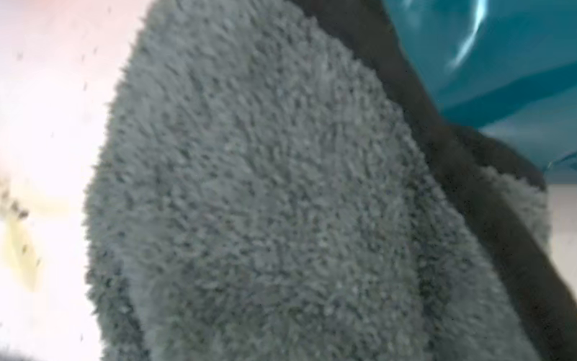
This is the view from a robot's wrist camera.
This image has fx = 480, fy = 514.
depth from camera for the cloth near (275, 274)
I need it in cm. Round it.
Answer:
About 8 cm.
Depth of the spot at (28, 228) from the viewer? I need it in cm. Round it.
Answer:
About 19 cm.
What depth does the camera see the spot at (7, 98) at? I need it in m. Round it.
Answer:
The spot at (7, 98) sits about 0.19 m away.
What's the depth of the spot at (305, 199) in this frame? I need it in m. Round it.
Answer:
0.08 m from the camera.
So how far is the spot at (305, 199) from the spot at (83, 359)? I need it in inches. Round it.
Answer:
Around 5 in.
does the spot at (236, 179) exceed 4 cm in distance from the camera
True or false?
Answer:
true
